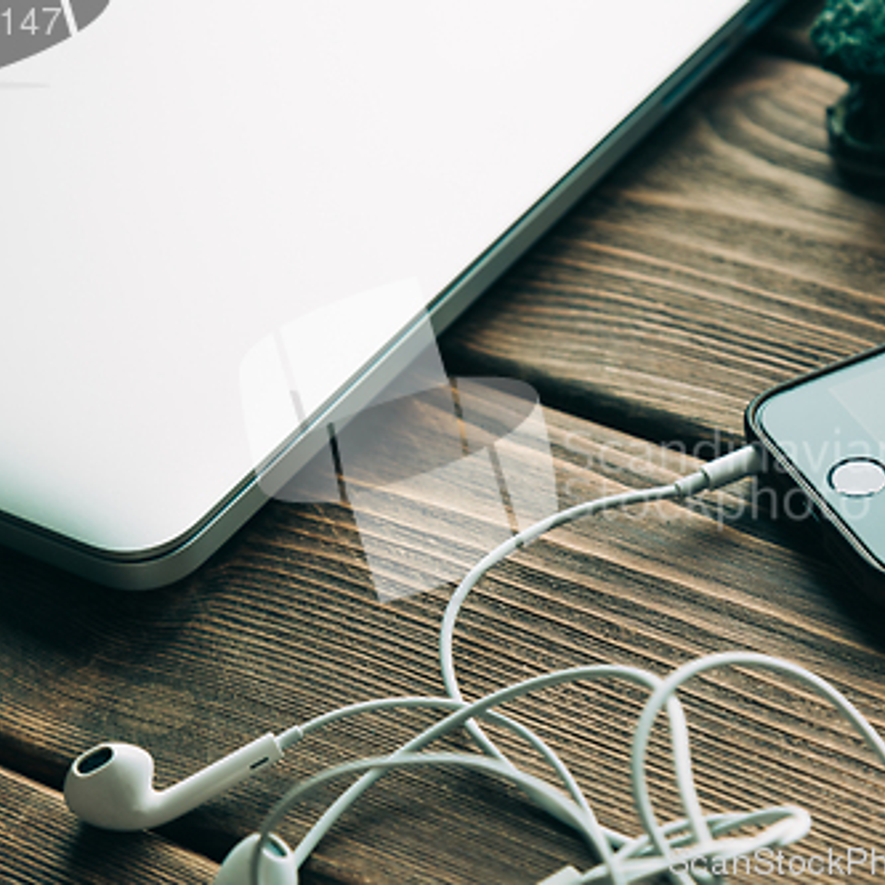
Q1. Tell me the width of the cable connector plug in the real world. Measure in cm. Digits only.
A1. 0.5

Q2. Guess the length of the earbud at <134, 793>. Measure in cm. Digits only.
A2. 3.6

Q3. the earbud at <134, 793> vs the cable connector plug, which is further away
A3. cable connector plug

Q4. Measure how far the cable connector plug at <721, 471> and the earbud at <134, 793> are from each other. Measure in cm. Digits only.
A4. 11.4

